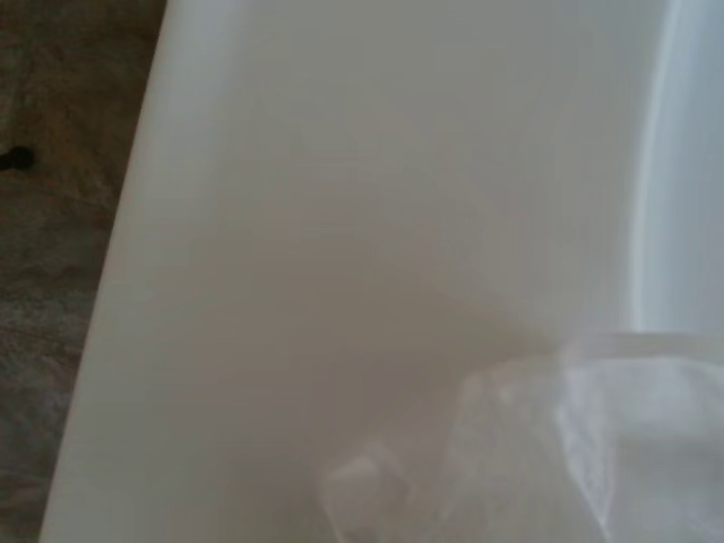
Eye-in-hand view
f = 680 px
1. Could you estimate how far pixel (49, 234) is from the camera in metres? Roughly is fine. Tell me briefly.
Pixel (49, 234) has a depth from the camera of 1.09 m.
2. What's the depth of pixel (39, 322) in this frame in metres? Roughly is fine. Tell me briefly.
In camera coordinates, pixel (39, 322) has a depth of 1.11 m.
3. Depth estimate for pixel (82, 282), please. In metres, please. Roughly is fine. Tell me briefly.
The range from the camera to pixel (82, 282) is 1.10 m.
